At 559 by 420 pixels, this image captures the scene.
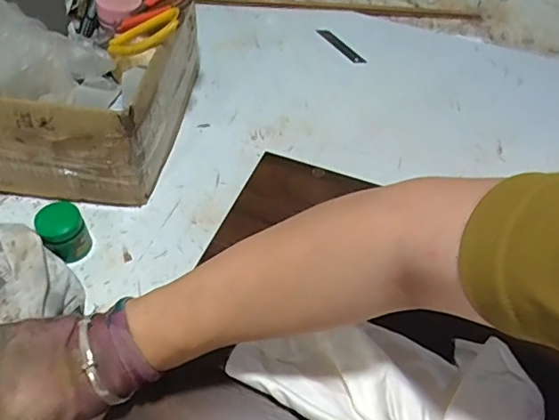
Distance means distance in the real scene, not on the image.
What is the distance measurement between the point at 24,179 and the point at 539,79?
628 millimetres

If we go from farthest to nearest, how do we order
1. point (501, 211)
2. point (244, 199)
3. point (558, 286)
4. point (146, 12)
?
point (146, 12) → point (244, 199) → point (501, 211) → point (558, 286)

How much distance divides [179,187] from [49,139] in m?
0.141

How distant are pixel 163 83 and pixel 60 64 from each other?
0.100m

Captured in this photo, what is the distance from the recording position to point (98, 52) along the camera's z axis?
56.8 cm

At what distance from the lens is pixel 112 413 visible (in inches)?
15.13

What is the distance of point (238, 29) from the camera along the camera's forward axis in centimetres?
78.4

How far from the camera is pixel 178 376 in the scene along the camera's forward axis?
39.6cm

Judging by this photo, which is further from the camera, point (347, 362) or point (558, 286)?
point (347, 362)

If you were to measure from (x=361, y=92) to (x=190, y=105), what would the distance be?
217mm

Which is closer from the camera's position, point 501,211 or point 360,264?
point 501,211

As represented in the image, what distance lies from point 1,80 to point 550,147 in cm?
58.2

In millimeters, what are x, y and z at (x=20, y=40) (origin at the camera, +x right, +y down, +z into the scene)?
(-226, -149, 471)

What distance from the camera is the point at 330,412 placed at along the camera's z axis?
0.368 m

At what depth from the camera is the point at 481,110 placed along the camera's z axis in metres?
0.656

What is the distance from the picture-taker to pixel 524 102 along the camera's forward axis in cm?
65.5

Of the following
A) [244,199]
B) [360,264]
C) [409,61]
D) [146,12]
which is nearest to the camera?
[360,264]

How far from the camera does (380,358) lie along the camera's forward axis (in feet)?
1.289

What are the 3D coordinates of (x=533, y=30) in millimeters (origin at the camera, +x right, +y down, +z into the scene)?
(376, -266, 796)

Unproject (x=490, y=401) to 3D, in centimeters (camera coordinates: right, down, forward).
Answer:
(14.3, 13.0, 36.5)

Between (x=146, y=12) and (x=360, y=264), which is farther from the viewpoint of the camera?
(x=146, y=12)

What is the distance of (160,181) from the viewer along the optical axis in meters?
0.580

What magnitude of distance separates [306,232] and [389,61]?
50.3 cm
